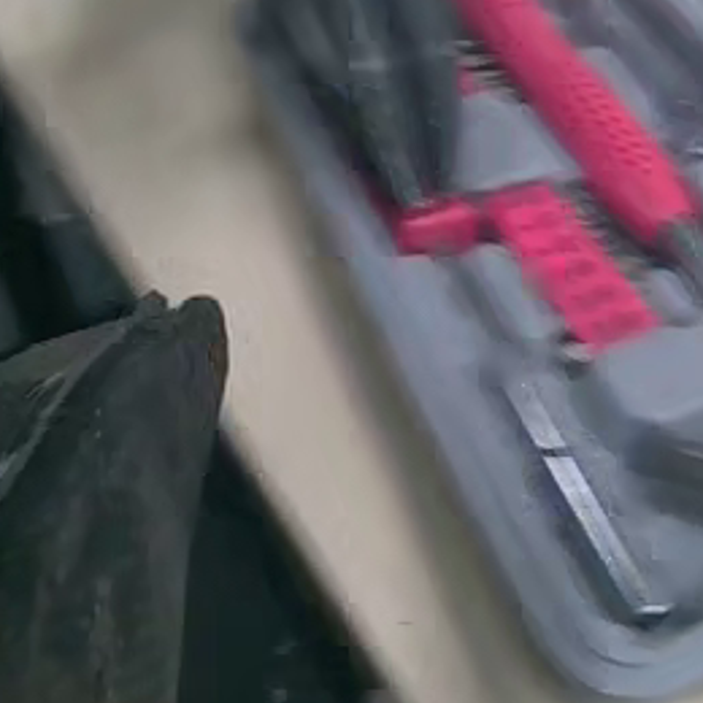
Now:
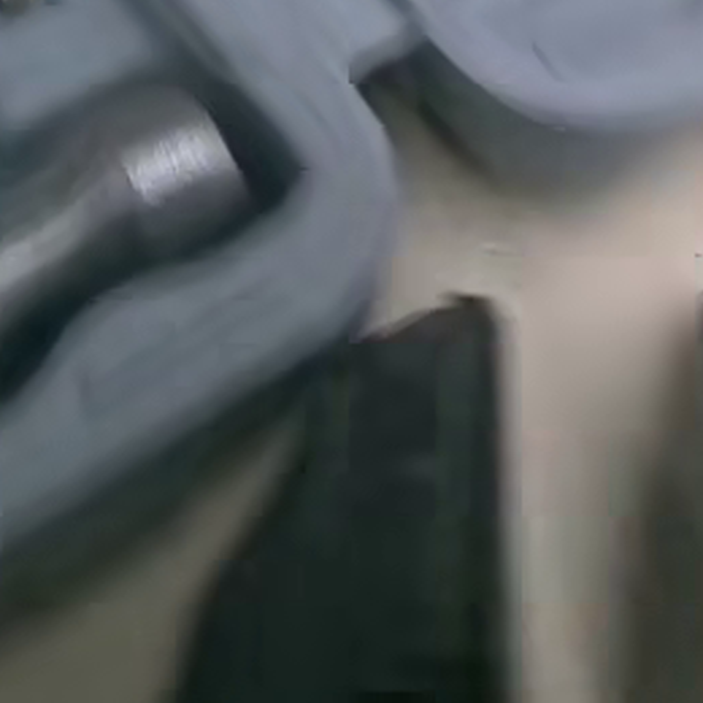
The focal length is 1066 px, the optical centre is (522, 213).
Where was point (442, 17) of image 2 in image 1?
out of view
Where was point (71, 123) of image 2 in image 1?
out of view
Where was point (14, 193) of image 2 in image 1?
out of view
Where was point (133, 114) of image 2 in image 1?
out of view
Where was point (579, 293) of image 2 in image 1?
out of view
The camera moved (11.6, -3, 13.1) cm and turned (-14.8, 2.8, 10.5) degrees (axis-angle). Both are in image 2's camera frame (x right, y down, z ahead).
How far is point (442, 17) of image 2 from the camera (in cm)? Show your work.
Match in image 1: out of view, so can't triangulate
Depth: about 9.8 cm
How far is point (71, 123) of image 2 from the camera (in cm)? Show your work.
Match in image 1: out of view, so can't triangulate
Depth: about 9.7 cm
